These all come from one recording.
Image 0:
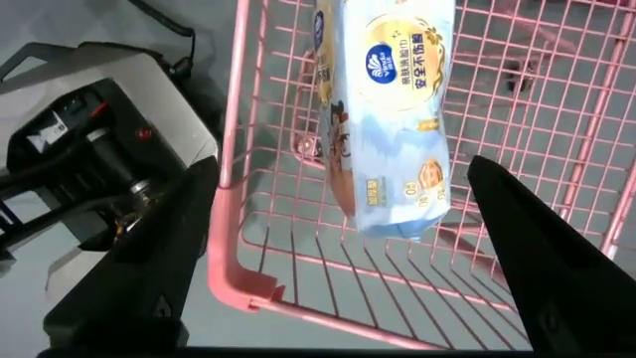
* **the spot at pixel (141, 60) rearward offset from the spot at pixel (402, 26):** 44.7 centimetres
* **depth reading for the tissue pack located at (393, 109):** 22.9 centimetres
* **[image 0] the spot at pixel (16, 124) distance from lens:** 70.9 centimetres
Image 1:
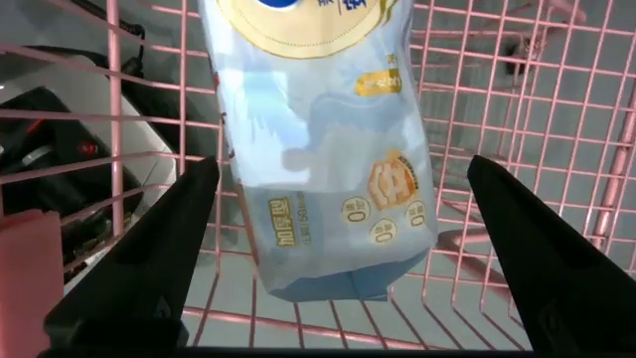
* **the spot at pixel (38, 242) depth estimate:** 12.9 centimetres
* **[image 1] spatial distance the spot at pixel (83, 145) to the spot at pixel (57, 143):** 5.3 centimetres
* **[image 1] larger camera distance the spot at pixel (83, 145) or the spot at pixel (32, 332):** the spot at pixel (83, 145)
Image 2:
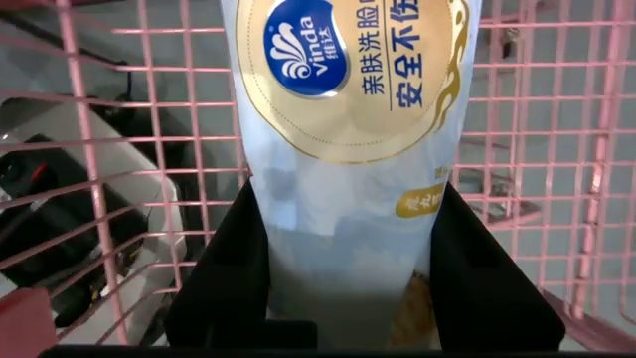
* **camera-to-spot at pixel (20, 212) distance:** 64.6 centimetres
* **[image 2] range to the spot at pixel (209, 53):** 78.7 centimetres
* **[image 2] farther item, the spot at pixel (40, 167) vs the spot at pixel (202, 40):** the spot at pixel (202, 40)
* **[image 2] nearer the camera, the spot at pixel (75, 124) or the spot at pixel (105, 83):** the spot at pixel (75, 124)
